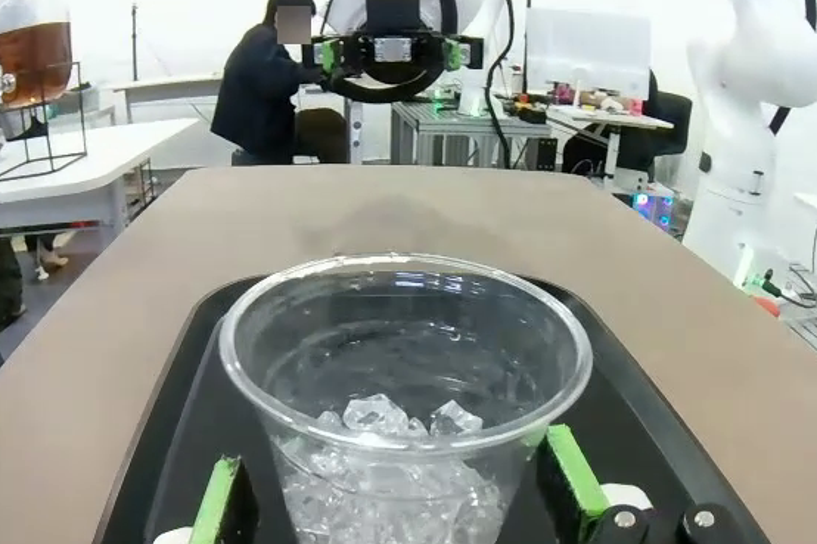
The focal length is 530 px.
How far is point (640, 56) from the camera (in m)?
2.06
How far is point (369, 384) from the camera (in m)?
0.17
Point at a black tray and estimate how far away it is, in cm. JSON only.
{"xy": [633, 437], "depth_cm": 25.7}
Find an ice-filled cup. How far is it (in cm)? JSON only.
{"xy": [406, 378], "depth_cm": 17.5}
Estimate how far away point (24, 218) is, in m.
0.65
